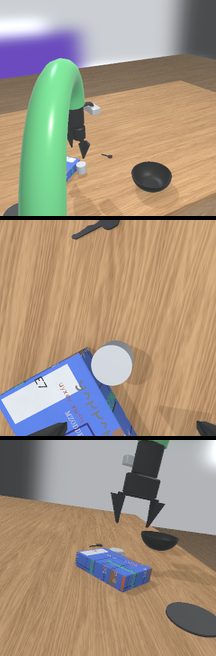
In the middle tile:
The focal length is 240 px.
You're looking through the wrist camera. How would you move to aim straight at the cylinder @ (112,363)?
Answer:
The offset is 1.7 cm left and 2.2 cm up.
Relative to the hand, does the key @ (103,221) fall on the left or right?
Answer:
My answer: left.
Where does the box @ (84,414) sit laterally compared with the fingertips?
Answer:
I'd say 4.3 cm left.
